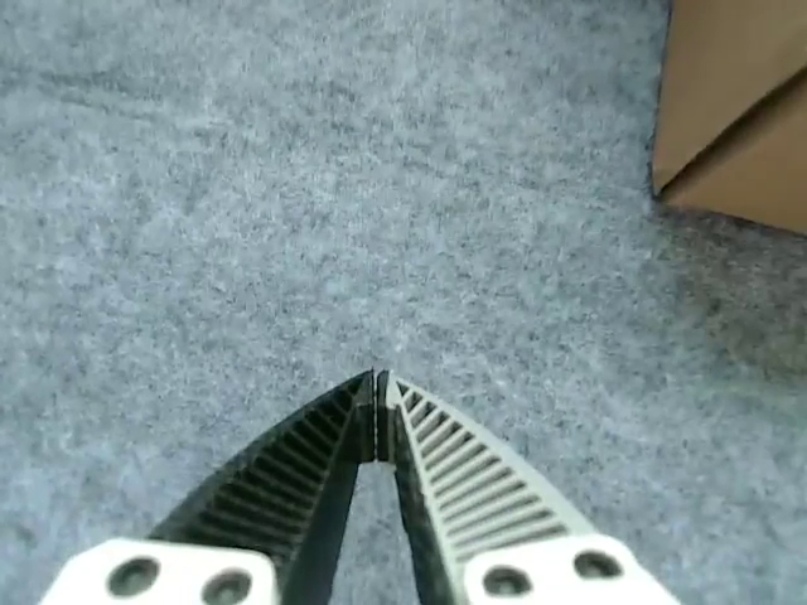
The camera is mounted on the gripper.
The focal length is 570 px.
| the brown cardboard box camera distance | 5 in |
